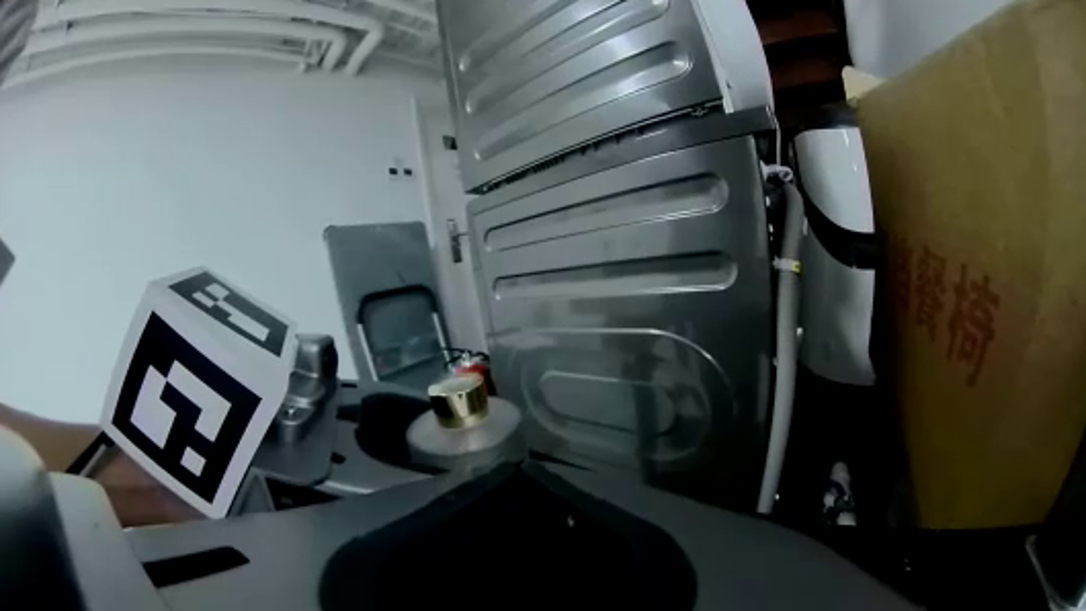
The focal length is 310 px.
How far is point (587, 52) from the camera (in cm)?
35.3
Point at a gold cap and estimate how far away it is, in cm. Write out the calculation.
Pixel: (460, 400)
Opposite edges: (432, 409), (486, 395)
Size in the image = √((486 − 432)² + (409 − 395)²) = 56 px
Actual size ≈ 2.7 cm
Distance = focal length × actual size ÷ size in the image = 310 × 2.7 ÷ 56 = 14.9 cm
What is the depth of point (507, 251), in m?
0.537
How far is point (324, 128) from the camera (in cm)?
158.4
